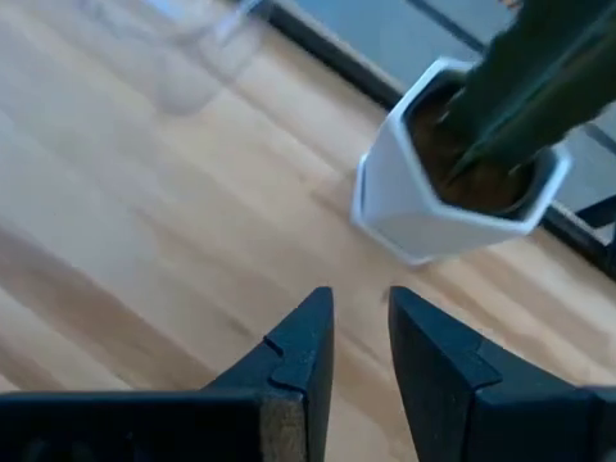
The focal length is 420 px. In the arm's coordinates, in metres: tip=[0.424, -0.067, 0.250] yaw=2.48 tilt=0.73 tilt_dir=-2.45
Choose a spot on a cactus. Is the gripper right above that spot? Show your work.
Cactus: at (581, 50)
Where the gripper would land: (278, 357)
Gap right in the image ≈ 0.111 m
Gap up in the image ≈ 0.122 m
Image right, in the arm's axes = (cos(yaw), sin(yaw)) = (cos(2.48), sin(2.48)) = (-0.789, 0.614)
Image up, in the arm's axes = (-sin(yaw), cos(yaw)) = (-0.614, -0.789)
Move = gap right × image right + gap up × image up = 0.111 × (-0.789, 0.614) + 0.122 × (-0.614, -0.789) = (-0.162, -0.028) m
Goal = tip + move = (0.424, -0.067) + (-0.162, -0.028) = (0.262, -0.095) m
Length of the move = √((-0.162)² + (-0.028)²) = 0.164 m
Lined up (within 0.02 m)? 0.164 ≥ 0.02, so no
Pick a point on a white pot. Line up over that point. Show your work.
White pot: at (427, 230)
Where the gripper would land: (278, 357)
Gap right in the image ≈ 0.101 m
Gap up in the image ≈ 0.089 m
Image right, in the arm's axes = (cos(yaw), sin(yaw)) = (cos(2.48), sin(2.48)) = (-0.789, 0.614)
Image up, in the arm's axes = (-sin(yaw), cos(yaw)) = (-0.614, -0.789)
Move = gap right × image right + gap up × image up = 0.101 × (-0.789, 0.614) + 0.089 × (-0.614, -0.789) = (-0.134, -0.008) m
Goal = tip + move = (0.424, -0.067) + (-0.134, -0.008) = (0.290, -0.075) m
Length of the move = √((-0.134)² + (-0.008)²) = 0.134 m
Lined up to begin with (within 0.02 m)? 0.134 ≥ 0.02, so no
